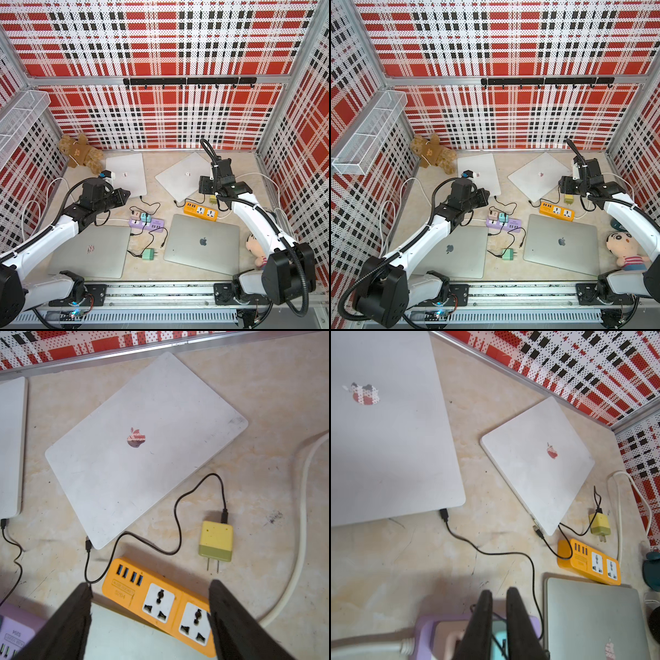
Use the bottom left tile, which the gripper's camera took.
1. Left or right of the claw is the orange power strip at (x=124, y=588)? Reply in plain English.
I'm going with left.
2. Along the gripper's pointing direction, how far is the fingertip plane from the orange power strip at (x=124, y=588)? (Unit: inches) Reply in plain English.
Around 4.1 inches forward.
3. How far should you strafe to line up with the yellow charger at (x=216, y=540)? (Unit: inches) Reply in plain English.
It comes to 3.6 inches right.
